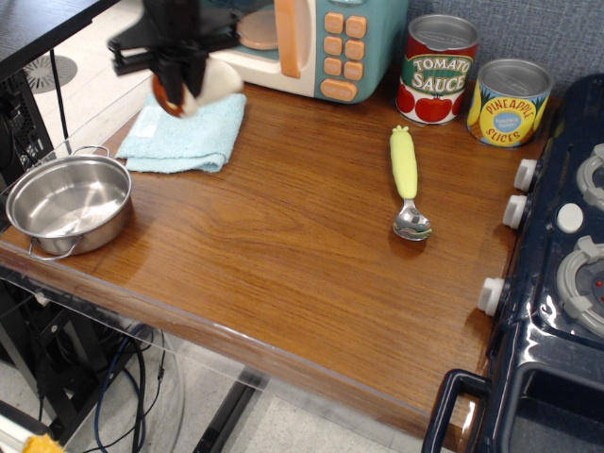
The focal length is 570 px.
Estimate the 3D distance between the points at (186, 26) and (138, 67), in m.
0.051
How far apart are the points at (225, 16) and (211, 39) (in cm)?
2.1
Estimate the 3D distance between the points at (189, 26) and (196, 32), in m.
0.009
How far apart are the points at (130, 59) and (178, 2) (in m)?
0.070
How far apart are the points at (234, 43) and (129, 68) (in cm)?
8.5
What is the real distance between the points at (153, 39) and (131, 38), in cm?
1.5
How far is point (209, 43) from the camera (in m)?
0.445
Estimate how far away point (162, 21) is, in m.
0.397
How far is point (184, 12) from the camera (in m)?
0.398
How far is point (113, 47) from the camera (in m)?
0.405
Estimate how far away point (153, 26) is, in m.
0.420
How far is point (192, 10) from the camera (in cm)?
40.0
